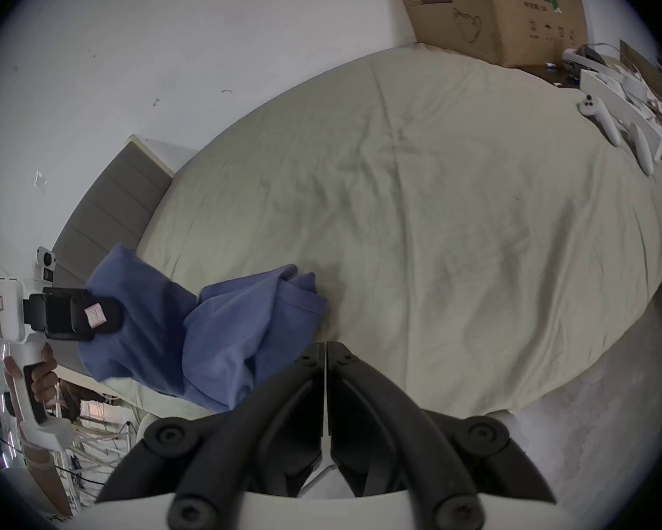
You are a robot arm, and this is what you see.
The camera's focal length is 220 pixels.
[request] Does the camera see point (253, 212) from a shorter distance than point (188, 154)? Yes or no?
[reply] yes
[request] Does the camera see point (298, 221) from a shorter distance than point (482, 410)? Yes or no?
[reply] no
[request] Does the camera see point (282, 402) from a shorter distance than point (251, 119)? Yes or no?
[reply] yes
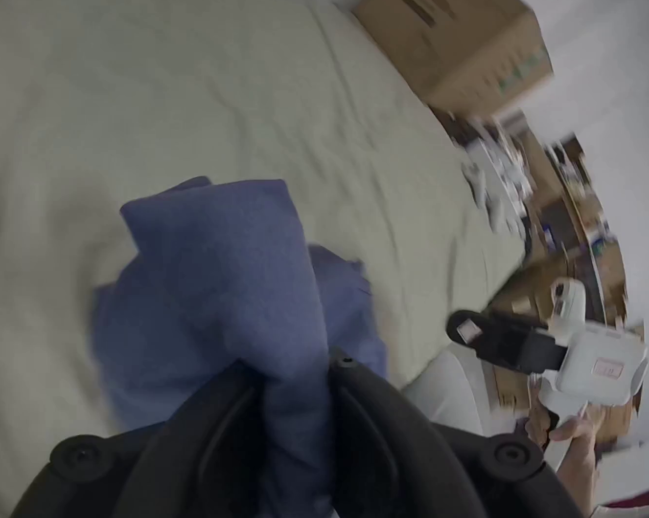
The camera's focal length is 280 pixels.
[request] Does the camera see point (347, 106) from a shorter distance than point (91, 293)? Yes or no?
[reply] no
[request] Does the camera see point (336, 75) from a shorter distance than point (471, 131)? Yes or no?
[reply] yes
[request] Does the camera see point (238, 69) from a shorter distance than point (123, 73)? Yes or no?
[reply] no
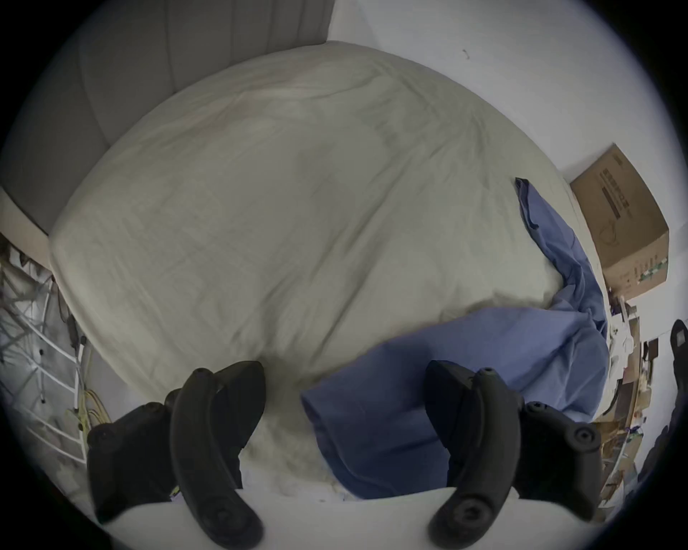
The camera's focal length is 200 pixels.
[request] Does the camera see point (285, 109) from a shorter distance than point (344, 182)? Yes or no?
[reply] no
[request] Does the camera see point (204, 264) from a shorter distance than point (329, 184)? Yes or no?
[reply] yes
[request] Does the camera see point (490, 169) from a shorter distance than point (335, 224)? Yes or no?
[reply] no
